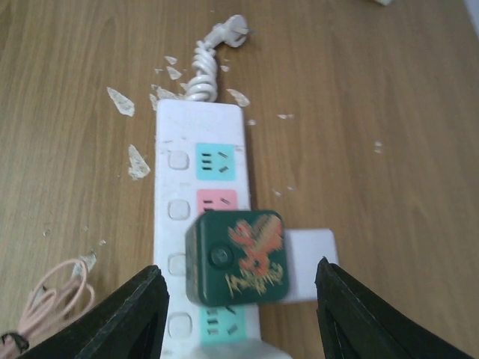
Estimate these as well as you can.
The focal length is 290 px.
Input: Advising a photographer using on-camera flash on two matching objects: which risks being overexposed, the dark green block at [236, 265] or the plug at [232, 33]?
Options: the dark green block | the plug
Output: the dark green block
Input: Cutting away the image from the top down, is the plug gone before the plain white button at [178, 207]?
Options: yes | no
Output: yes
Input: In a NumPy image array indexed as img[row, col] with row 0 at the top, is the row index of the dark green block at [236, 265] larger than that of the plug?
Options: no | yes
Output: yes
